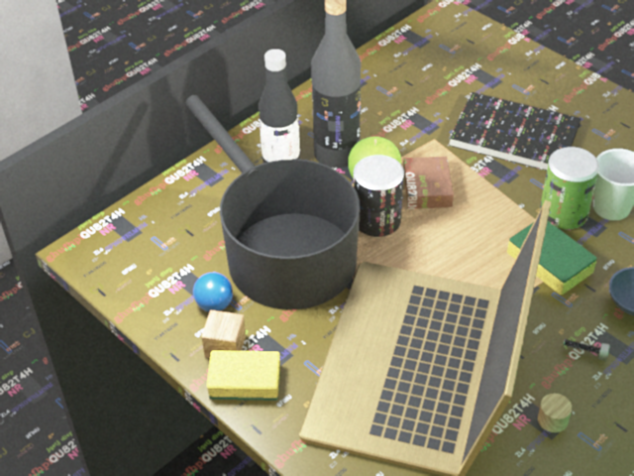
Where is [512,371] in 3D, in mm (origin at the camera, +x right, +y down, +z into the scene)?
(223, 152, 1225)

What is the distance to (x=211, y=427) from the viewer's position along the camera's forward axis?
242.7cm

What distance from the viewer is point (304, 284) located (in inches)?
59.56

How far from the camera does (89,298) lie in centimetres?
157.6

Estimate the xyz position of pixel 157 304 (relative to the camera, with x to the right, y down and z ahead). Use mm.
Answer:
(-233, 97, 1566)

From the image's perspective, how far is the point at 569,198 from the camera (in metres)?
1.60

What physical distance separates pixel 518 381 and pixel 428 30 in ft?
2.63

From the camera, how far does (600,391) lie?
1447 millimetres

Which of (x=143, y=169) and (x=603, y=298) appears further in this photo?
(x=143, y=169)

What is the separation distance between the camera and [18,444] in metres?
2.41

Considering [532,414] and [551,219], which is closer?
[532,414]

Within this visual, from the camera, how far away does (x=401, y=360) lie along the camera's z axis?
1.47 meters

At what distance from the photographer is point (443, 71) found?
6.306ft

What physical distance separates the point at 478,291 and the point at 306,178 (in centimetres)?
30.8

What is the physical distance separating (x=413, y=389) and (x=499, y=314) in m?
0.16

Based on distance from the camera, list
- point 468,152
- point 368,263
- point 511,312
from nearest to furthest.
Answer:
point 511,312 < point 368,263 < point 468,152

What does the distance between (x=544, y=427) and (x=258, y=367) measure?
0.39m
